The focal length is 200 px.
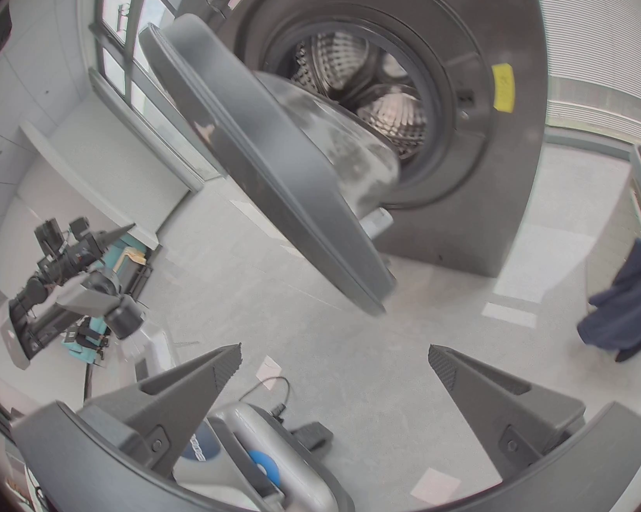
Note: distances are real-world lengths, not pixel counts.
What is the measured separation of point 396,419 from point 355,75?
898 millimetres

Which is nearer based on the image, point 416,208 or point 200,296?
point 416,208

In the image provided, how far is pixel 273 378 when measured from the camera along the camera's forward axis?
24.21 inches

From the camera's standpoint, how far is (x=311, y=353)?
603 mm

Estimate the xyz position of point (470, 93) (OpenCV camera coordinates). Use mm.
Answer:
(169, -184, 151)

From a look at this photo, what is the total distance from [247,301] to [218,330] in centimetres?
21.9

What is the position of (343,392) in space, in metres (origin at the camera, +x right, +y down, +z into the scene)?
(0.059, 0.371, 0.490)

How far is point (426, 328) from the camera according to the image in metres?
0.47

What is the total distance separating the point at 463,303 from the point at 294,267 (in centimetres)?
63.2

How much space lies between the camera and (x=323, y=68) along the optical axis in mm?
455

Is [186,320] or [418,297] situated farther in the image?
[186,320]

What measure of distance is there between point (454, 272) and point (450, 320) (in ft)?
0.45

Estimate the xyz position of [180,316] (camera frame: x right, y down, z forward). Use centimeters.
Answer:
(-92.3, 40.3, 116.4)

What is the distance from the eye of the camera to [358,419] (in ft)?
1.41

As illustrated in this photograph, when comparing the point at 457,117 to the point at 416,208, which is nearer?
the point at 457,117

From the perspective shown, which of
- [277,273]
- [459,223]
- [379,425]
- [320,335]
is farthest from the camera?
[277,273]

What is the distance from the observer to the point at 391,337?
50.9 cm

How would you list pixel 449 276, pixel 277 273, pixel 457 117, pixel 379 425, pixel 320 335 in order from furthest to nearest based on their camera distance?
pixel 277 273 > pixel 320 335 > pixel 449 276 > pixel 379 425 > pixel 457 117

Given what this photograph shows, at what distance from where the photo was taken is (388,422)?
1.292ft

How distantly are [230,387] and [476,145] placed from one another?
0.99 m

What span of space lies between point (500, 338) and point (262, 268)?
933 millimetres

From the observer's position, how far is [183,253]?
1.76 meters

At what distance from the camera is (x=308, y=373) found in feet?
1.87
